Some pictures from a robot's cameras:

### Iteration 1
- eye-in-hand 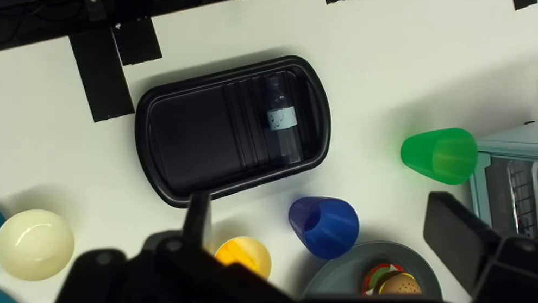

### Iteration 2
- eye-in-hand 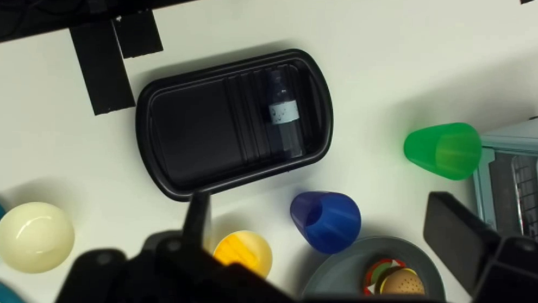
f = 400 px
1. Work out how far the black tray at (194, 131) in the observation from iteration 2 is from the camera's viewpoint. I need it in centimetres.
~50.9 centimetres
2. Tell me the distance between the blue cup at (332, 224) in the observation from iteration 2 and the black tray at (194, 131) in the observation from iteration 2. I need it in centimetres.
~20.8 centimetres
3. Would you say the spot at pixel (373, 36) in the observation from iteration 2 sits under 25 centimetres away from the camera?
no
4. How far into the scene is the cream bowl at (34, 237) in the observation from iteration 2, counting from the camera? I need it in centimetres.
~44.8 centimetres
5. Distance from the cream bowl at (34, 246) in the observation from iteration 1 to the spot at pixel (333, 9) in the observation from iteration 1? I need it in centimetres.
~49.3 centimetres
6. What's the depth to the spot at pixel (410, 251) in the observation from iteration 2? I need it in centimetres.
~60.7 centimetres
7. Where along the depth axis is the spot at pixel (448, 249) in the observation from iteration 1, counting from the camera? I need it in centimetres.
~14.6 centimetres
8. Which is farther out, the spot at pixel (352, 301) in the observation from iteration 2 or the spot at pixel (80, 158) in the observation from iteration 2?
the spot at pixel (80, 158) in the observation from iteration 2
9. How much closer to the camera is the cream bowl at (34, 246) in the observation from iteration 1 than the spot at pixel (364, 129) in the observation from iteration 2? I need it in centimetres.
14.6 centimetres
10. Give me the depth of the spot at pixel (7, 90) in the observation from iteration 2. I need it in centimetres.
~43.7 centimetres
